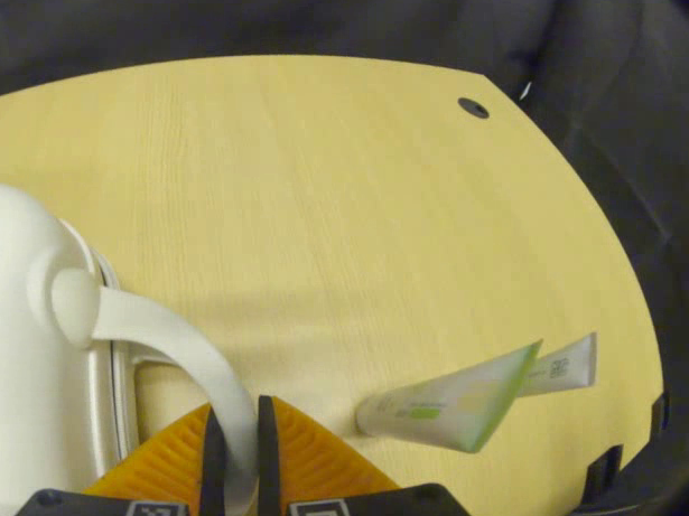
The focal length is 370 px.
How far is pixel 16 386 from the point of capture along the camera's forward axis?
80mm

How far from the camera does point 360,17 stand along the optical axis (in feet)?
1.917

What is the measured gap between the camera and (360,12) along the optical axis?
574 millimetres

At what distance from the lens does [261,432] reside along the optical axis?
0.114 m

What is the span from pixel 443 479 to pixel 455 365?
11.2 centimetres

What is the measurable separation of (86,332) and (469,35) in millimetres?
799

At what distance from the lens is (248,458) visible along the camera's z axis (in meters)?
0.115

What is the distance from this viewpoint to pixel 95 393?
12.0 centimetres

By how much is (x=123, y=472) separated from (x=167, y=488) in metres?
0.016

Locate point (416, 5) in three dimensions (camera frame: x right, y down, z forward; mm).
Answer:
(195, -559, 541)

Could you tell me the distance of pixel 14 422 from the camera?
0.243 ft

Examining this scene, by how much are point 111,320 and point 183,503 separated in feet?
0.292

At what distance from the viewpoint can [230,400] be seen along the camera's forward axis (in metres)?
0.123

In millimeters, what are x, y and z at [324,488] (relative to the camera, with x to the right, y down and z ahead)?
(0, 74, 83)

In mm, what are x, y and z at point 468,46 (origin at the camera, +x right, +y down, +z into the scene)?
(295, -473, 587)

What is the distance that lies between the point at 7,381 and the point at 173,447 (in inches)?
2.70

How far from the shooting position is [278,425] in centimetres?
12.1
